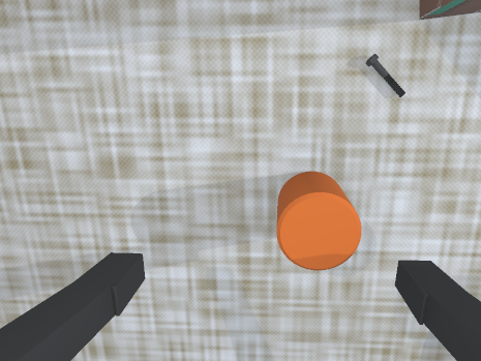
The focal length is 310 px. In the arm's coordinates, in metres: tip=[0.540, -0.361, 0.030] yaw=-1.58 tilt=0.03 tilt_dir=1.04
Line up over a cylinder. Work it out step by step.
Cylinder: at (317, 221)
Where the gripper would land: (273, 217)
Error right in the picture ~ 0.016 m
Error up in the picture ~ 0.013 m
Picture right, in the arm's axes = (cos(yaw), sin(yaw)) = (cos(-1.58), sin(-1.58)) = (-0.009, -1.000)
Picture up, in the arm's axes = (-sin(yaw), cos(yaw)) = (1.000, -0.009)
Move = error right * picture right + error up * picture up = 0.016 * (-0.009, -1.000) + 0.013 * (1.000, -0.009) = (0.013, -0.016) m
New position = tip + move = (0.540, -0.361) + (0.013, -0.016) = (0.553, -0.377) m
Distance to move = sqrt(0.013**2 + (-0.016)**2) = 0.021 m
Already lined up (within 0.02 m)? 0.021 >= 0.02, so no
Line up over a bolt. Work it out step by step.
Bolt: at (385, 74)
Where the gripper would land: (273, 217)
Error right in the picture ~ 0.044 m
Error up in the picture ~ 0.066 m
Picture right, in the arm's axes = (cos(yaw), sin(yaw)) = (cos(-1.58), sin(-1.58)) = (-0.009, -1.000)
Picture up, in the arm's axes = (-sin(yaw), cos(yaw)) = (1.000, -0.009)
Move = error right * picture right + error up * picture up = 0.044 * (-0.009, -1.000) + 0.066 * (1.000, -0.009) = (0.066, -0.045) m
New position = tip + move = (0.540, -0.361) + (0.066, -0.045) = (0.606, -0.406) m
Distance to move = sqrt(0.066**2 + (-0.045)**2) = 0.080 m
Already lined up (within 0.02 m)? 0.080 >= 0.02, so no
